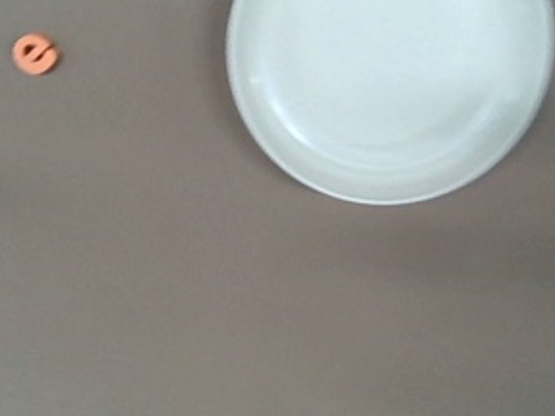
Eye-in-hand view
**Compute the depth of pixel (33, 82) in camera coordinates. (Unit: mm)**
Estimated at 495 millimeters.

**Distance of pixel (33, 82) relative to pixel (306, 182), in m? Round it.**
It comes to 0.19 meters.

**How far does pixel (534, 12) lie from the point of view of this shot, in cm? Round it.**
Estimated at 45 centimeters.

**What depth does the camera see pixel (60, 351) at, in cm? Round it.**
Pixel (60, 351) sits about 57 centimeters away.

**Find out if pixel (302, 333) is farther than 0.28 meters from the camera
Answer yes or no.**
yes

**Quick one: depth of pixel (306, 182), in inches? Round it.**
About 19 inches.

